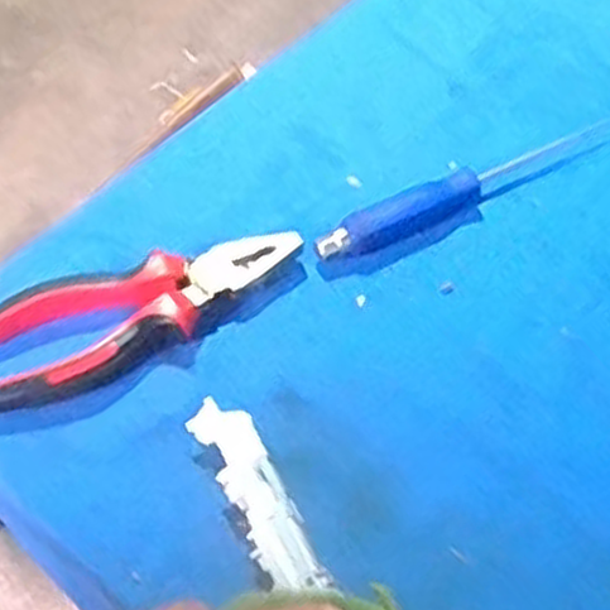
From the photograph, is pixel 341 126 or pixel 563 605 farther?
pixel 341 126

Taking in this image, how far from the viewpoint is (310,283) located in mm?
483

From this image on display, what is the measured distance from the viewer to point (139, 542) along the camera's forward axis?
41.1cm

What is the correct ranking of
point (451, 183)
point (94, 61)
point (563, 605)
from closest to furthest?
point (563, 605)
point (451, 183)
point (94, 61)

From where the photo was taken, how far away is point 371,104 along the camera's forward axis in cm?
54.7

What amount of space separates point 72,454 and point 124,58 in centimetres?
112.6

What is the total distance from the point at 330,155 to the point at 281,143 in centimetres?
2.7

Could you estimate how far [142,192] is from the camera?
1.686 feet

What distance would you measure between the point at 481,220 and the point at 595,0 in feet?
0.617

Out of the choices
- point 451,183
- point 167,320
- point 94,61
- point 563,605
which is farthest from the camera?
point 94,61

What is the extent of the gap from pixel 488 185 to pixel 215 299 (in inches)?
6.15

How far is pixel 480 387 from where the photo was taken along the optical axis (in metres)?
0.455

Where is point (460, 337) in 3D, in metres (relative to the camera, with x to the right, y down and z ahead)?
(0.075, 0.016, 0.470)

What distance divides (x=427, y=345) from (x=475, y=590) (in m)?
0.123

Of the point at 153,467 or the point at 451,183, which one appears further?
the point at 451,183

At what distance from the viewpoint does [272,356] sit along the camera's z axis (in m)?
0.463

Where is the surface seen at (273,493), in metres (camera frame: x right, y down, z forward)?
(-0.013, 0.078, 0.402)

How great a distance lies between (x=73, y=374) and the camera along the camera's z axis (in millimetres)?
441

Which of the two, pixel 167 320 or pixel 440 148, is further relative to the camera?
pixel 440 148

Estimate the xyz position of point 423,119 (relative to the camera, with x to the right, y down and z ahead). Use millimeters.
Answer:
(65, -101, 543)

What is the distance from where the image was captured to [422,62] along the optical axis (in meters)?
0.566

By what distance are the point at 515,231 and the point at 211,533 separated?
0.219 m

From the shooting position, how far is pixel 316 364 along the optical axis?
46.2cm
